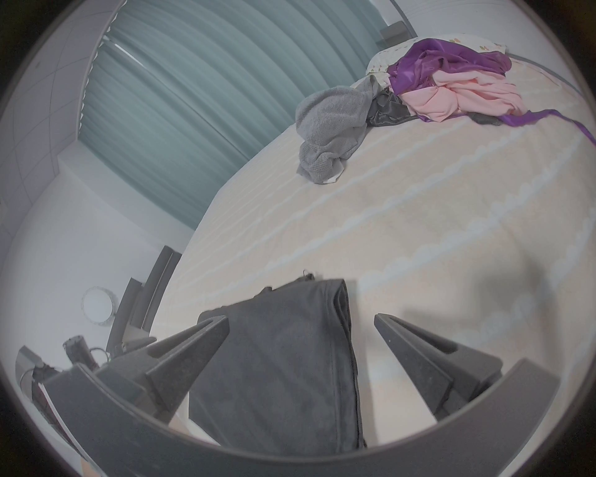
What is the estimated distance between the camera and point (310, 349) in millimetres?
124

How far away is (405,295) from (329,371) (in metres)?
0.088

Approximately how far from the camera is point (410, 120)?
223 millimetres

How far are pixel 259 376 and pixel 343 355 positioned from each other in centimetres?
9.4

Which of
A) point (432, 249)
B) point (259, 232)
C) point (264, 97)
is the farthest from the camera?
point (264, 97)

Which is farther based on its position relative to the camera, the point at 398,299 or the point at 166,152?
the point at 166,152

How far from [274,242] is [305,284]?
0.449 ft

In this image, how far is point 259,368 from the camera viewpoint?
140 millimetres

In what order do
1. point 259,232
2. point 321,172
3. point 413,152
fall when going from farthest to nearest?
1. point 259,232
2. point 321,172
3. point 413,152

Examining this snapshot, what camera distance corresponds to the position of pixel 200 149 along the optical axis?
135.9 cm

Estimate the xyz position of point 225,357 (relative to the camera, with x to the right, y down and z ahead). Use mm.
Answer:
(-96, 158, 173)

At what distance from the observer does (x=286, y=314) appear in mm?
158

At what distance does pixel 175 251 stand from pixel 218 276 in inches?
90.94

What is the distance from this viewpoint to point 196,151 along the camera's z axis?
54.04 inches

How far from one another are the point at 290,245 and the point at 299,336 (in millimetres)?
138

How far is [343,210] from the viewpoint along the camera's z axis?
0.707 ft

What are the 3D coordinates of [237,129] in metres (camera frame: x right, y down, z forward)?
(-0.548, -0.990, 1.243)

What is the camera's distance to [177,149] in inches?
52.11

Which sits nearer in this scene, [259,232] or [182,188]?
[259,232]

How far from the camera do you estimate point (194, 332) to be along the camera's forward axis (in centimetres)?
6.3

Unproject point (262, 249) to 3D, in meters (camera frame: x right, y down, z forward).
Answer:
(-0.066, 0.019, 0.295)

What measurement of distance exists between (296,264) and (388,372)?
0.525 ft
